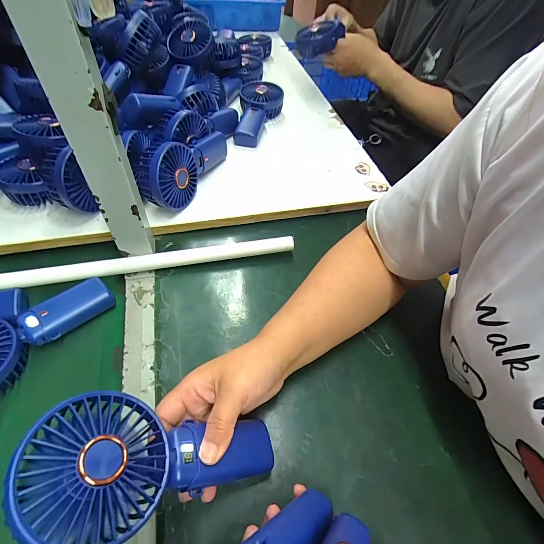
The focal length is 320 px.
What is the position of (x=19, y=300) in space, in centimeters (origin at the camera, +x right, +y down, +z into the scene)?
(-29.3, 3.4, 36.9)

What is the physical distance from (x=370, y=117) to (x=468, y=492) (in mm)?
890

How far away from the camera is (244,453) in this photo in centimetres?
26.1

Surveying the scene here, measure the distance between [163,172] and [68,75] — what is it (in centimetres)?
16.5

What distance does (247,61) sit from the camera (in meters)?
0.708

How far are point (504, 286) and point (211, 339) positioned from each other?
0.280 meters

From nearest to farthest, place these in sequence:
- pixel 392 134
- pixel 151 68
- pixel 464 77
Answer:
pixel 151 68, pixel 464 77, pixel 392 134

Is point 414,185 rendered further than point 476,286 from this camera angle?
Yes

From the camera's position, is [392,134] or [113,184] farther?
[392,134]

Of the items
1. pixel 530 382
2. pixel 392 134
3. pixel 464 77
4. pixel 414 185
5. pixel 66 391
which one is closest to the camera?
pixel 530 382

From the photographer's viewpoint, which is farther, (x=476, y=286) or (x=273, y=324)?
(x=273, y=324)

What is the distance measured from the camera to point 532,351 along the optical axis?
210 mm

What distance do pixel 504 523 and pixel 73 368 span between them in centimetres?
44.3

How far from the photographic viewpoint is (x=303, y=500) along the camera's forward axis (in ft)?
0.763

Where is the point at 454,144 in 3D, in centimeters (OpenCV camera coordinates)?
(14.9, -10.4, 26.0)

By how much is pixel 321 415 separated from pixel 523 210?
0.250 m

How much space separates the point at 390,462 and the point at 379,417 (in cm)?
4.1

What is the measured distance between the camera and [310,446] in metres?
0.309

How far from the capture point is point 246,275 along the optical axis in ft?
1.377

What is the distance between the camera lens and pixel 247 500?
0.277 metres

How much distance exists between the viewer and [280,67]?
0.856 m

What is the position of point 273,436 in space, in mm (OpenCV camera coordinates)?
(1, 161, 312)

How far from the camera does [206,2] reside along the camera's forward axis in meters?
0.856
